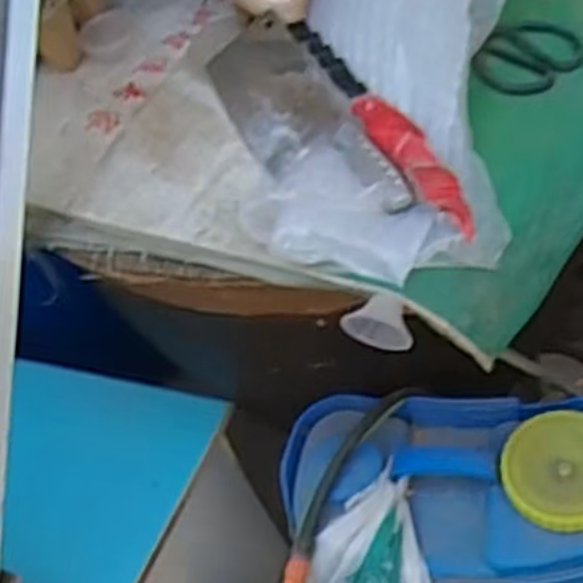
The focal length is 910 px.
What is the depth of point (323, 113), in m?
0.81
